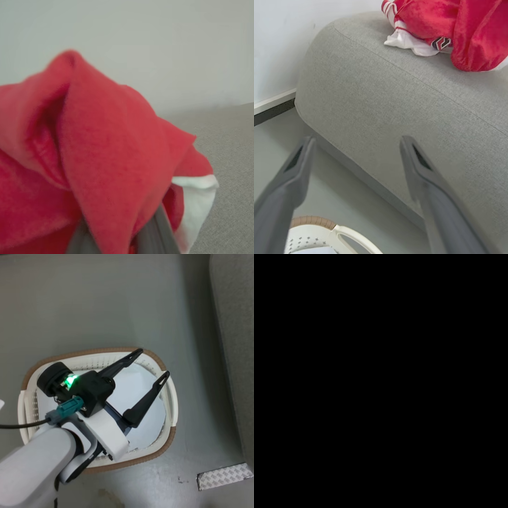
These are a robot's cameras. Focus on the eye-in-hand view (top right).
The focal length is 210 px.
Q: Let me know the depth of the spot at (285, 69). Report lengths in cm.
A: 52.1 cm
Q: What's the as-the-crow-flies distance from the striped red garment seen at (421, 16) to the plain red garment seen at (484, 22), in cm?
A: 9.3 cm
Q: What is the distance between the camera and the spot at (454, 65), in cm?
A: 37.6 cm
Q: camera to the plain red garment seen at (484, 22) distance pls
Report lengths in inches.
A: 12.9 in
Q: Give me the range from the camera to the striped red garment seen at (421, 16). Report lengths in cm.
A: 33.6 cm
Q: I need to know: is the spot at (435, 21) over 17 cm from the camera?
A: yes
